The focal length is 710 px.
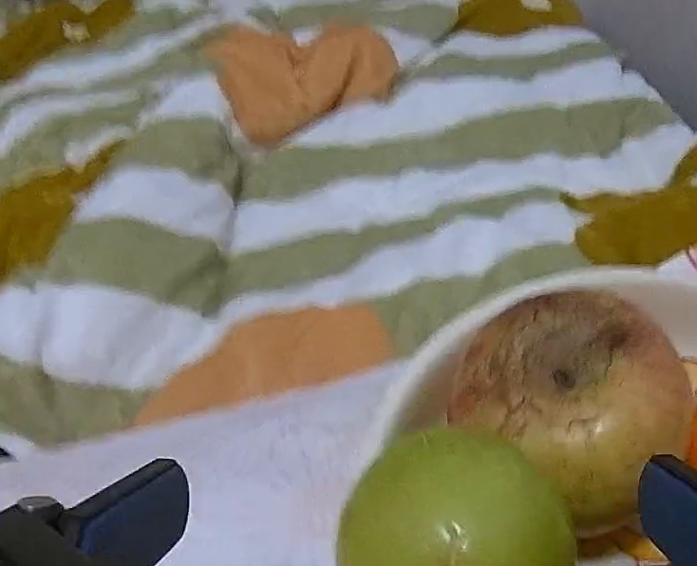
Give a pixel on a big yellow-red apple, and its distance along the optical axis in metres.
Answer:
(572,393), 0.175 metres

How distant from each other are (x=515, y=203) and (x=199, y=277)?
25.9cm

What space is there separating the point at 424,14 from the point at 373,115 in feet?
0.713

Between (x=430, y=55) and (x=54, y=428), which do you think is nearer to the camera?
(x=54, y=428)

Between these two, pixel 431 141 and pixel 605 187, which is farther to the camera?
pixel 431 141

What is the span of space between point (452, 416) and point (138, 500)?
100 millimetres

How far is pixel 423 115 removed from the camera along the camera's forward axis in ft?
2.367

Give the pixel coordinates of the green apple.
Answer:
(458,540)

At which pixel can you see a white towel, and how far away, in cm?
(244, 498), 22.7 cm

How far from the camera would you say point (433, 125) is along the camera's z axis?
0.710 metres

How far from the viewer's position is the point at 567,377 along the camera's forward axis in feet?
0.584

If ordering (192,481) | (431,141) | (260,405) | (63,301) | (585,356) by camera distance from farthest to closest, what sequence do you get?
(431,141)
(63,301)
(260,405)
(192,481)
(585,356)

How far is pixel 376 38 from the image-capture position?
0.779 metres

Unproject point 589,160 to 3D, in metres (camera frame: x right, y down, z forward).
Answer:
(0.231, -0.119, 0.654)

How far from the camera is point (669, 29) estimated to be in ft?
2.924

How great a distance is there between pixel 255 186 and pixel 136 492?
22.16 inches

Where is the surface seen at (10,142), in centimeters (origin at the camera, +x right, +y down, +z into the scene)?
(-37.7, -15.6, 71.8)

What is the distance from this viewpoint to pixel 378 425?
0.670 ft

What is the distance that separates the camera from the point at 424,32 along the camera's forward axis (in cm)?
83.1

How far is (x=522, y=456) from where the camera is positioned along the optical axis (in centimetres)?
15.5
